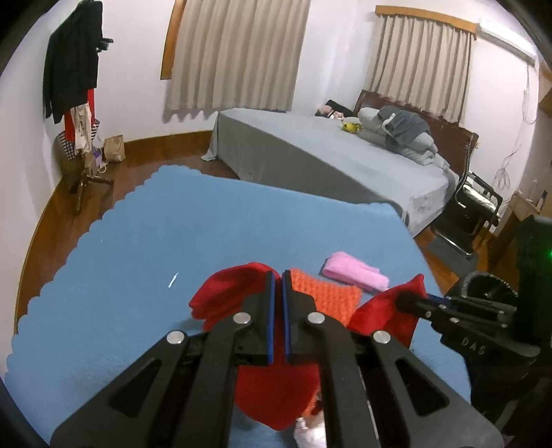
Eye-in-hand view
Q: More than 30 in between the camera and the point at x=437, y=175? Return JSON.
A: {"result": true}
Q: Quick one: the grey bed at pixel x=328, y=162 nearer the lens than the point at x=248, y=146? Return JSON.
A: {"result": true}
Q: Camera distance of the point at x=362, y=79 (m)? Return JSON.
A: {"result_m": 2.433}
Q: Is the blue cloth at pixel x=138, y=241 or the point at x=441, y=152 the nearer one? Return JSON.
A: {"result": "blue cloth at pixel x=138, y=241"}
